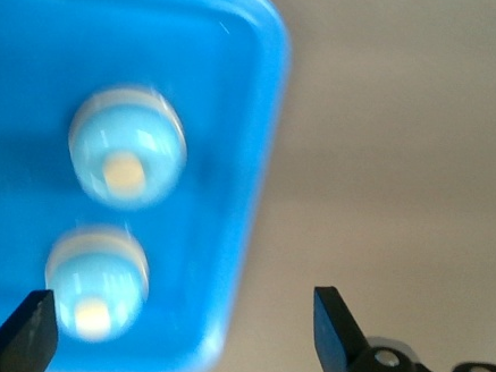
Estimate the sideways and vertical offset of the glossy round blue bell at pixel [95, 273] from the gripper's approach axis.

left by 5.7 cm, then down by 3.0 cm

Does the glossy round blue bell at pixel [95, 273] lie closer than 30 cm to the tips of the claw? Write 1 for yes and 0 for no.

1

